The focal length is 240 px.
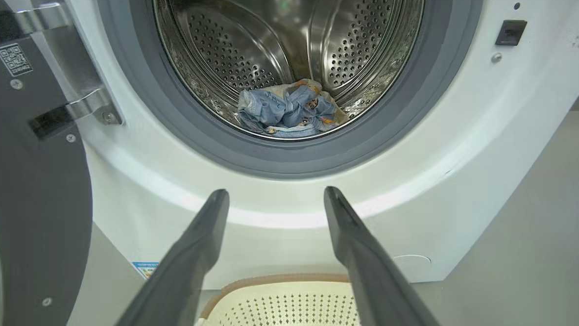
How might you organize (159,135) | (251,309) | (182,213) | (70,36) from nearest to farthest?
(70,36) < (159,135) < (182,213) < (251,309)

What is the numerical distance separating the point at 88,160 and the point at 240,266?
268 mm

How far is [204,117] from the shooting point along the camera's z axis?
0.272 meters

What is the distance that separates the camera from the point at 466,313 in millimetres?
415

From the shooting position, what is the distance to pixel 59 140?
0.599ft

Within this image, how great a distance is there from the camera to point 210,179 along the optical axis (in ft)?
0.958

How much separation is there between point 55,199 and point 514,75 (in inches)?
16.56

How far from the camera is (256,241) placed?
35.5 cm

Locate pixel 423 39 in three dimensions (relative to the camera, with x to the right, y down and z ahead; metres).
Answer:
(0.127, -0.117, 0.222)

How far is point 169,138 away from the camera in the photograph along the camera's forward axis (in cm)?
25.2

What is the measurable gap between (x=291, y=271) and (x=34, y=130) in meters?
0.374

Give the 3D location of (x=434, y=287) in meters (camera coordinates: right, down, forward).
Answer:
(0.269, 0.231, 0.453)

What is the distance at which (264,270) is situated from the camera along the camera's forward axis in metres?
0.406

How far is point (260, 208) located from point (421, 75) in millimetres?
243

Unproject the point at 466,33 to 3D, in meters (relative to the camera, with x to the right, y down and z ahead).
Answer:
(0.151, -0.110, 0.197)

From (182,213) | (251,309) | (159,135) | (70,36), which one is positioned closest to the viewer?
(70,36)

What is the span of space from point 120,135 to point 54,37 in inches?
4.07

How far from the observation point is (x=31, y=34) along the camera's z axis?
0.151 metres

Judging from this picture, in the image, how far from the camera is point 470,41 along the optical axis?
0.202 m

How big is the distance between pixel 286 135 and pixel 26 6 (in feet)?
0.930

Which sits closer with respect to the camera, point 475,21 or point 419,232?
point 475,21

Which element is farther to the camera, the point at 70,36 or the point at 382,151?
the point at 382,151

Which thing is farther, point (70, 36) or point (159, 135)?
point (159, 135)
